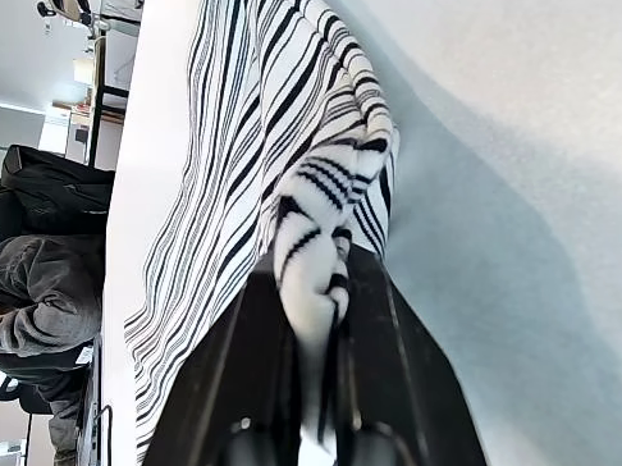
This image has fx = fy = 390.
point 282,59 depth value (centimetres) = 16.1
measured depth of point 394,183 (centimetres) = 11.6
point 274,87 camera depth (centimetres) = 16.2
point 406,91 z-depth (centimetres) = 11.8
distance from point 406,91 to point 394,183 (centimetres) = 2.9
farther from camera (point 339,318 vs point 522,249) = point 522,249
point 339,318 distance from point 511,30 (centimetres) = 8.3
